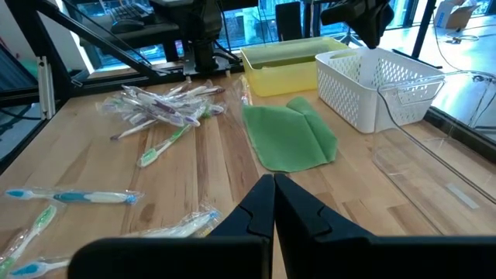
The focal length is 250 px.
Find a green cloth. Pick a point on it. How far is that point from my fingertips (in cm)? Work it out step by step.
Where the fingertips would meet: at (277, 182), depth ≈ 10.9 cm
Green cloth: at (291, 139), depth ≈ 40.6 cm
Forward = object depth - fingertip depth = 40.6 - 10.9 = 29.7 cm
Right of the fingertips ≈ 5.0 cm
Down from the fingertips ≈ -2.0 cm
Total distance = sqrt(forward^2 + right^2 + down^2) = sqrt(29.7^2 + 5.0^2 + (-2.0)^2) = 30.2 cm
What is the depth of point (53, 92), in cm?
60.4
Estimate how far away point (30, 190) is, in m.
0.361
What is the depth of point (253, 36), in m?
3.331
